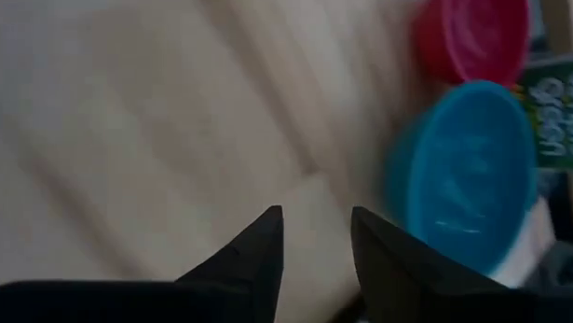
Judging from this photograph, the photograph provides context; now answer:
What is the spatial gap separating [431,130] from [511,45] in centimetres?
13.5

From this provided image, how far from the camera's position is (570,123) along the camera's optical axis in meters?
0.252

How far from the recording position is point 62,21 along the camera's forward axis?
16.1 centimetres

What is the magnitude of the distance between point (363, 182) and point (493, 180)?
0.419 ft

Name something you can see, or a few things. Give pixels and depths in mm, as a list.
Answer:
- pink bowl (472,36): 272 mm
- blue bowl (468,172): 286 mm

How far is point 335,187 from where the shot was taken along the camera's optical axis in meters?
0.252

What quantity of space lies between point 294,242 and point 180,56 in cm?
15.6

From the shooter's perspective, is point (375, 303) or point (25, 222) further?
point (25, 222)

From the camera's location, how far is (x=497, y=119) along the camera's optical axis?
0.854ft

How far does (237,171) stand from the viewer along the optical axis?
212 millimetres

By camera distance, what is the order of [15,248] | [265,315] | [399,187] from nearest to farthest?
[265,315] < [15,248] < [399,187]

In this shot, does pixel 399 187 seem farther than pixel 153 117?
Yes

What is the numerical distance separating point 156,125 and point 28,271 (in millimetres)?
104

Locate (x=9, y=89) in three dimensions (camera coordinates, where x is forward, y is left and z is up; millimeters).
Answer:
(153, 141, 37)

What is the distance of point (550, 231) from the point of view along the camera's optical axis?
43.3cm

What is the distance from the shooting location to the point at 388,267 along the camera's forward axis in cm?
7.4

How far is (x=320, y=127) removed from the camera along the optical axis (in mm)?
240

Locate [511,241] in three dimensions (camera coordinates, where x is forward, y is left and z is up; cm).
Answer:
(27.4, -20.6, -7.3)
